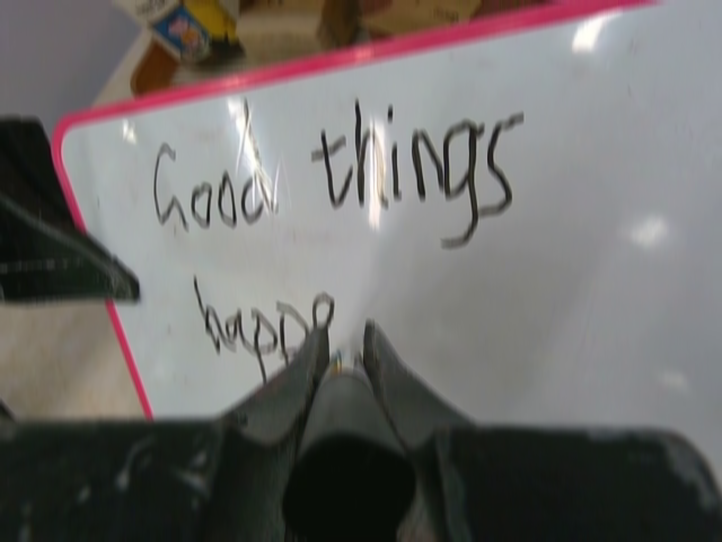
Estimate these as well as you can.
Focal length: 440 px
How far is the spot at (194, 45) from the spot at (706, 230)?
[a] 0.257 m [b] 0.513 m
b
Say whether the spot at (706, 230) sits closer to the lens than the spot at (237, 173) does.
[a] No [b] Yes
b
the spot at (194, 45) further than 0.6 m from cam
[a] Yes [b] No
b
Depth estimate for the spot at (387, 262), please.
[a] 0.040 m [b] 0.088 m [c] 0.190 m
c
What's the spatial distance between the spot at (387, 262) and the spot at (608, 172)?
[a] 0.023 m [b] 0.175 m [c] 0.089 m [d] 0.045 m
c
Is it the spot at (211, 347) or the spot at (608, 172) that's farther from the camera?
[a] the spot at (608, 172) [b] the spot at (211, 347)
b
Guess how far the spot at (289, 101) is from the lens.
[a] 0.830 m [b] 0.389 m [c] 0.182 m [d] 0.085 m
c
